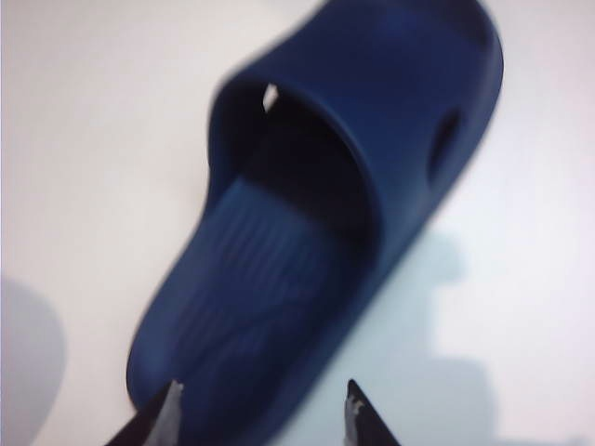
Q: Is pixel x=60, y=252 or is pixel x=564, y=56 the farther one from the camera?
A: Pixel x=60, y=252.
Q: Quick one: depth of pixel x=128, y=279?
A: 26.4cm.
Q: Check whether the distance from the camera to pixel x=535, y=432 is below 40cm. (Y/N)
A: Y.
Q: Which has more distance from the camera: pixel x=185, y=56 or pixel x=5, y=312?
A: Pixel x=185, y=56.
